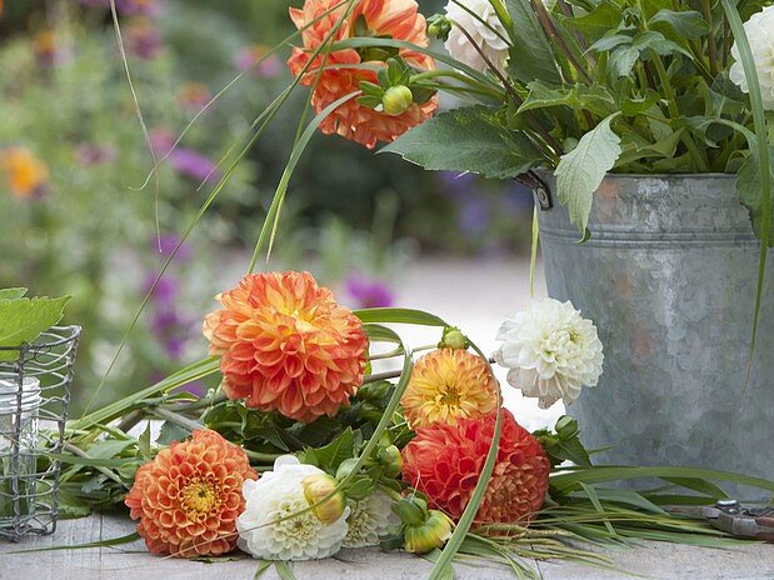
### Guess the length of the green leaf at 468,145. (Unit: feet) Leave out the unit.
0.4

